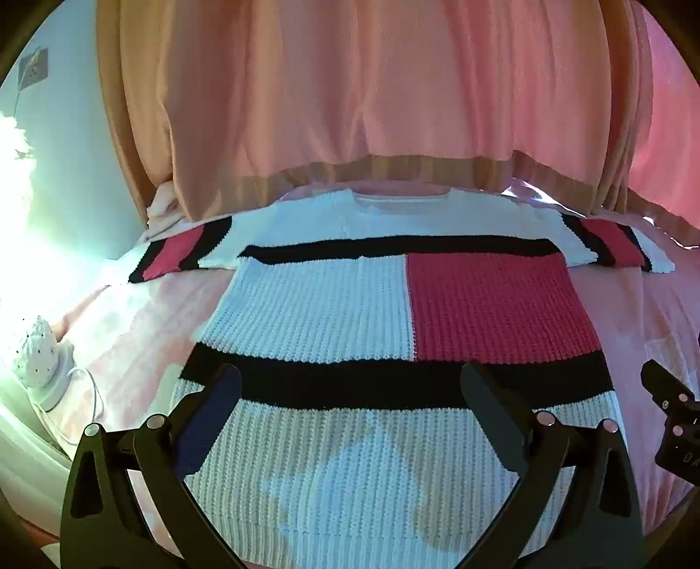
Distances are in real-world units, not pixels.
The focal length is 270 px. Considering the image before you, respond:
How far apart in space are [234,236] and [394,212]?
10.77 inches

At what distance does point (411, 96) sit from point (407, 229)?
9.82 inches

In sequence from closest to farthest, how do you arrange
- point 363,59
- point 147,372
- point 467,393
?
point 467,393
point 147,372
point 363,59

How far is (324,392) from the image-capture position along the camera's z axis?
208 mm

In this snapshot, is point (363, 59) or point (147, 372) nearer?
point (147, 372)

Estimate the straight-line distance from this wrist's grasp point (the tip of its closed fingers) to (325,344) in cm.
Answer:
11.9

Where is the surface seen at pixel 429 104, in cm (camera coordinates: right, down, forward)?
(14.5, -32.2, 38.6)

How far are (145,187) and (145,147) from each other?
125 millimetres

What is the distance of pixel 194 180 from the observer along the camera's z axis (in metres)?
0.436

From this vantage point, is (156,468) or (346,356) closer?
(156,468)

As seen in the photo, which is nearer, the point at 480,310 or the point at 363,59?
the point at 480,310

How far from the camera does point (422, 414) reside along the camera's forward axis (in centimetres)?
18.3

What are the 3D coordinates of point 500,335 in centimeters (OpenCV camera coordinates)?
(14.7, 4.8, 22.7)

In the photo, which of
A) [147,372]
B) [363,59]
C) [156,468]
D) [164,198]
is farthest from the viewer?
[164,198]

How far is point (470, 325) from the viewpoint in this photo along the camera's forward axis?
0.243 meters

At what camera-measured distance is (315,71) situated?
13.85 inches

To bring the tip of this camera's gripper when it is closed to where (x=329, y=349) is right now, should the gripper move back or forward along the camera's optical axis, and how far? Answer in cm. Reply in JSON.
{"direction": "forward", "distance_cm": 10.9}

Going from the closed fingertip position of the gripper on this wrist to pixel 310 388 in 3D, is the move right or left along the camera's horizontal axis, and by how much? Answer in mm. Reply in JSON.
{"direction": "left", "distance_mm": 31}

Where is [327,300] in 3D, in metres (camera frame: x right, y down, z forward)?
(-0.023, 0.016, 0.289)

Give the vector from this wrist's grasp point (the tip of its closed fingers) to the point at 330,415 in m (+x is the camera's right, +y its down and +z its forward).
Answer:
(-0.014, 0.065, 0.061)

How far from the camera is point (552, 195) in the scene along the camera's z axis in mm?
442

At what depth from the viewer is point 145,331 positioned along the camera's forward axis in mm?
281

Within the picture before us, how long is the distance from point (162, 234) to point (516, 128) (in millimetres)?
794

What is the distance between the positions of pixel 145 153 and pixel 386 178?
526 mm

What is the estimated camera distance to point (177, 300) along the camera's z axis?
32.1 centimetres

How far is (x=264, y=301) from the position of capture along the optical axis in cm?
29.7

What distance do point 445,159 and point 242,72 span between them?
42.2cm
